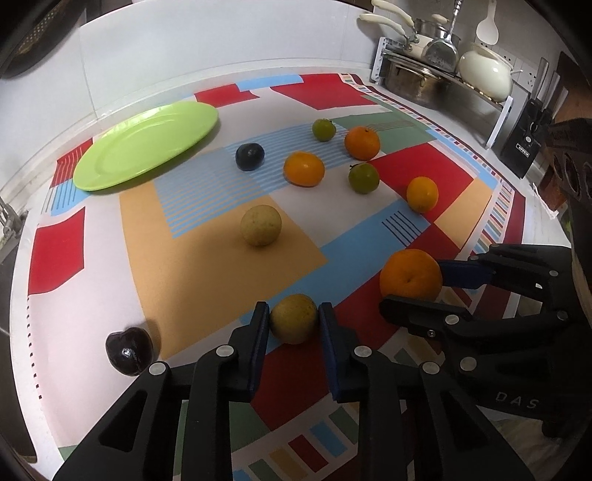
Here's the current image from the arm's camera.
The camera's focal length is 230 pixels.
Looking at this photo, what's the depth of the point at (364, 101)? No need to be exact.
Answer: Roughly 38 cm
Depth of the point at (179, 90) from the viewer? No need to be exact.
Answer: Roughly 30 cm
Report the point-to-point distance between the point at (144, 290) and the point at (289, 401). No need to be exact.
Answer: Roughly 12 cm
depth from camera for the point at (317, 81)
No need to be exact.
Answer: Roughly 41 cm
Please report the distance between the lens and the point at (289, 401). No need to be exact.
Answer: Roughly 10 cm
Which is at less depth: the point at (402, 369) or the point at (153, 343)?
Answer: The point at (402, 369)
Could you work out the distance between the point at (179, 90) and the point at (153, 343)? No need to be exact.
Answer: Roughly 41 cm
